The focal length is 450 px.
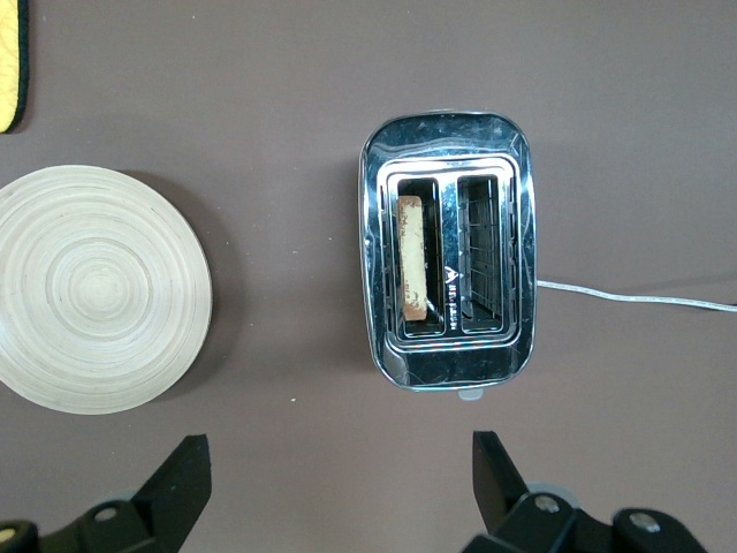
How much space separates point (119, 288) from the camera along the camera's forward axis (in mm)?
558

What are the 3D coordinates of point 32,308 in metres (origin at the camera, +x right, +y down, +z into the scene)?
(-0.431, 0.038, 0.562)

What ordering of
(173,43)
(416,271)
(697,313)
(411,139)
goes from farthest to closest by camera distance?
(697,313) > (173,43) > (416,271) > (411,139)

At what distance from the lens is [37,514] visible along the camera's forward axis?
61.0cm

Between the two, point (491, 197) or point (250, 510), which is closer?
point (491, 197)

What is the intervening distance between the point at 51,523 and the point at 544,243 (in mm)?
768

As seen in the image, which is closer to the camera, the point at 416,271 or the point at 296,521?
the point at 416,271

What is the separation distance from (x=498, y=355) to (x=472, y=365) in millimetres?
25

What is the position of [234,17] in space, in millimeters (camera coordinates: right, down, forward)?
(-166, -315, 535)

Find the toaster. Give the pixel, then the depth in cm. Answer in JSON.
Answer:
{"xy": [449, 271], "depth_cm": 39.6}

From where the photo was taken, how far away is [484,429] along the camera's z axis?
60.0 centimetres

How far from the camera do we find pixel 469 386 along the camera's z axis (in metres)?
0.405

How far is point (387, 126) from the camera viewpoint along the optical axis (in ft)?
1.257

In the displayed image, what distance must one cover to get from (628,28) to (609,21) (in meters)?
0.024

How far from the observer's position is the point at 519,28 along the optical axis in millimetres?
539

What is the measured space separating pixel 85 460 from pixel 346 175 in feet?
1.715

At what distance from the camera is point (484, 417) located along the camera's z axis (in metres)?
0.598

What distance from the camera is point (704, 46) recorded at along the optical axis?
0.543 meters
